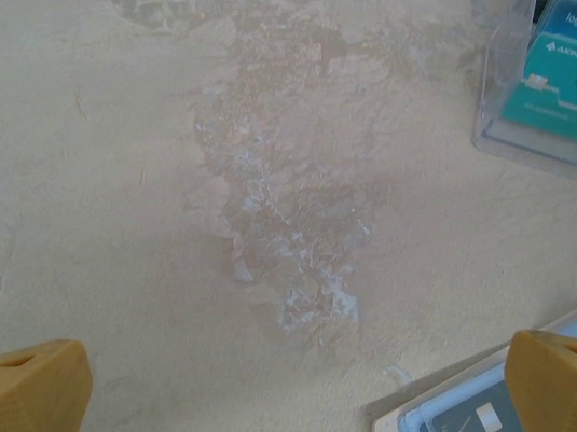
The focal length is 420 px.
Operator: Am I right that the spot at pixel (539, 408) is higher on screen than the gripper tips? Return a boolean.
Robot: False
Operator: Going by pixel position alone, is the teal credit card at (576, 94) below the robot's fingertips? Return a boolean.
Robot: False
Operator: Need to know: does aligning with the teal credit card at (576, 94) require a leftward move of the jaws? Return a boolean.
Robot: False
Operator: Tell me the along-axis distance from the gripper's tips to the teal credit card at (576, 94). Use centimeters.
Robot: 18.7 cm
